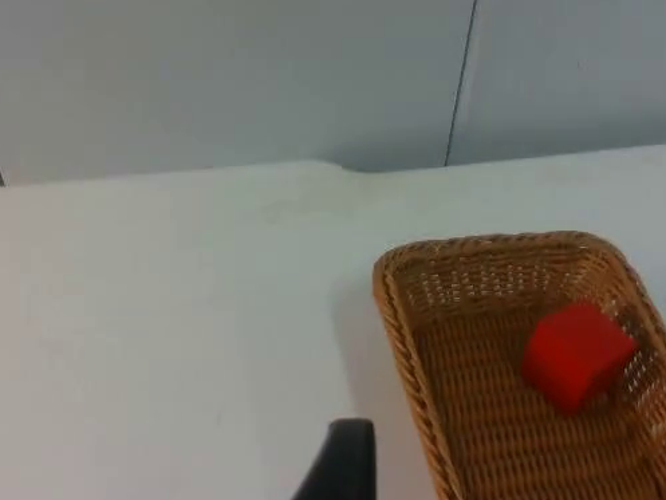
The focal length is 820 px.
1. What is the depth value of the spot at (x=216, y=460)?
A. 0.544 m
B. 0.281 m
A
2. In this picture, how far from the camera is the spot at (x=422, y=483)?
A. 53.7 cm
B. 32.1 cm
A
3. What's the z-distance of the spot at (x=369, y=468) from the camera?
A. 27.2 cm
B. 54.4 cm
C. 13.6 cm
C
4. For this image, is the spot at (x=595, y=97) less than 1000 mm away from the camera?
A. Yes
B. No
A
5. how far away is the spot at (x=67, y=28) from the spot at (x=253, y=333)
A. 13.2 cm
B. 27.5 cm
B
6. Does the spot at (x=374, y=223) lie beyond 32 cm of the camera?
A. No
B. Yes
B
